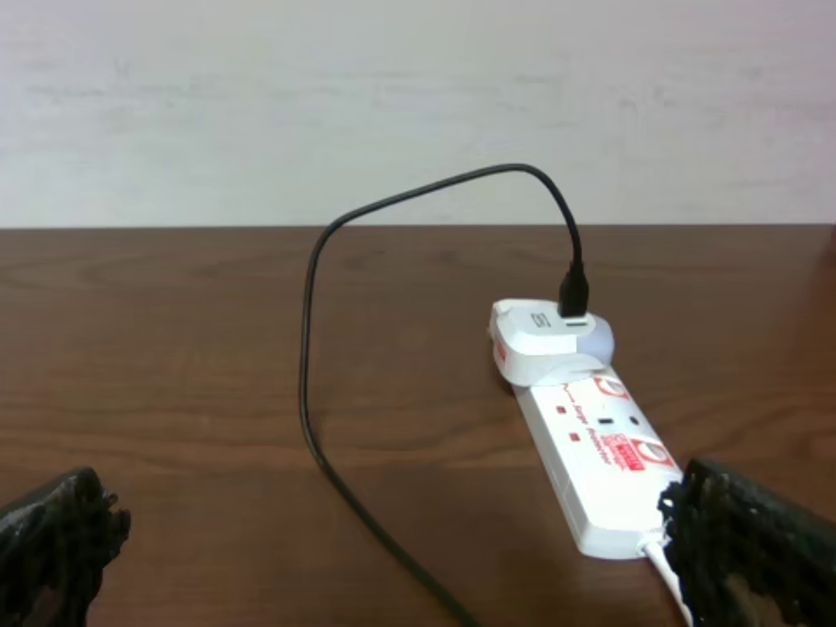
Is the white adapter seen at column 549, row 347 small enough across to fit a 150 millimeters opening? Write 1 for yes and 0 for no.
1
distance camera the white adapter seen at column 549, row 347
It's about 335 millimeters away.
